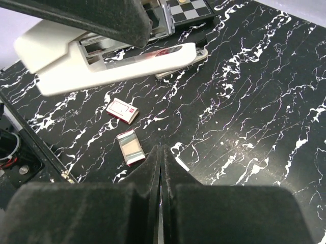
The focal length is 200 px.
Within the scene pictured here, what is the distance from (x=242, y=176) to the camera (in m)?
0.381

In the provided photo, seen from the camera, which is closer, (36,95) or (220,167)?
(220,167)

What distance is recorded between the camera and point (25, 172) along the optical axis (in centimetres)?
42.0

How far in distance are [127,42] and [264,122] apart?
1.337 ft

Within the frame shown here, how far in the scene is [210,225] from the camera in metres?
0.030

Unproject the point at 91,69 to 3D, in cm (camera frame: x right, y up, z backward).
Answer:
(-4.2, 3.2, -11.6)

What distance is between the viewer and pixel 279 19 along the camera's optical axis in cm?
55.7

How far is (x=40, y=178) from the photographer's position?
1.389 feet

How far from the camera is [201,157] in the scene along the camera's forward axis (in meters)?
0.406

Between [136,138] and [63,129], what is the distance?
7.11 inches

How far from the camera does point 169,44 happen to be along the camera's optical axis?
0.556 meters

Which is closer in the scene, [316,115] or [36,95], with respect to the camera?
[316,115]

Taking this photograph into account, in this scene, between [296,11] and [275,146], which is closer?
[275,146]

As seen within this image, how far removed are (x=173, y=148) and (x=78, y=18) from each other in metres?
0.350

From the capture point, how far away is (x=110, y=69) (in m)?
0.114

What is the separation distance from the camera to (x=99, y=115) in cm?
47.5

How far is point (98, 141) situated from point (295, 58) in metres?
0.516

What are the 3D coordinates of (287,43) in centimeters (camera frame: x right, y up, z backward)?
(32.5, 21.1, -51.6)

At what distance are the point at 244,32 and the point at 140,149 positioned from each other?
1.409 ft

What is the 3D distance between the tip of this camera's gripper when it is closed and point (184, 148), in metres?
0.274

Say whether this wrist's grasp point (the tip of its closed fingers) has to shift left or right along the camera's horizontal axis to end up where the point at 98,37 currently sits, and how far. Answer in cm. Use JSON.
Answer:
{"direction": "left", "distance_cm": 3.5}

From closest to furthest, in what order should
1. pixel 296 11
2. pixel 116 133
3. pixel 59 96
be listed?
pixel 116 133
pixel 59 96
pixel 296 11

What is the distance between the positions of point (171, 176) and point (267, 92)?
1.477 feet

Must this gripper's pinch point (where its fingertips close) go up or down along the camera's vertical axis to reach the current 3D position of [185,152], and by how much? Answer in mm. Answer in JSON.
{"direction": "down", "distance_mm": 40}

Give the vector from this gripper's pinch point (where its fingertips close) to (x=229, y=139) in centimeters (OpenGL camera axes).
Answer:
(14.0, -1.2, -26.8)

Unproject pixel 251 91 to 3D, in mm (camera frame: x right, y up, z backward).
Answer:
(205, 76, -462)

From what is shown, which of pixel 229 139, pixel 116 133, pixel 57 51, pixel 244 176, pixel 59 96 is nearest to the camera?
pixel 57 51
